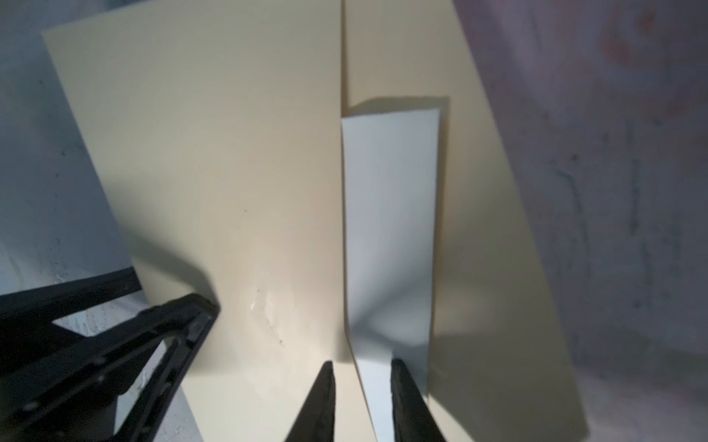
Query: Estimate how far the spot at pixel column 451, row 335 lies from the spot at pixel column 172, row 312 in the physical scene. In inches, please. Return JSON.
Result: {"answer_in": 4.0}
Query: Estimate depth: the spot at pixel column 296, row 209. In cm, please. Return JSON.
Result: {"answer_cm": 8.7}
